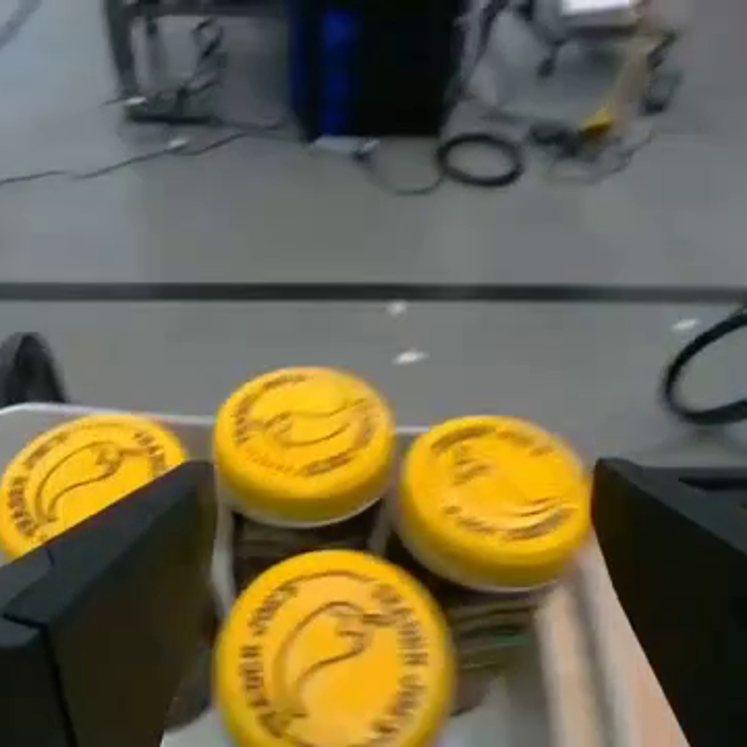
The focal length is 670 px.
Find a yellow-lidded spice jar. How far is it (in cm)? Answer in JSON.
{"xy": [303, 424], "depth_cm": 17.9}
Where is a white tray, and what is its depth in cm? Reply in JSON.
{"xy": [559, 704], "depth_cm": 19.1}
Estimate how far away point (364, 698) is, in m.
0.131
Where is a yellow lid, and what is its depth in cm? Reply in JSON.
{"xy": [333, 650], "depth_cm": 13.6}
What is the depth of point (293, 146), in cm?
213.8
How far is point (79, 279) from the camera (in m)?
1.630
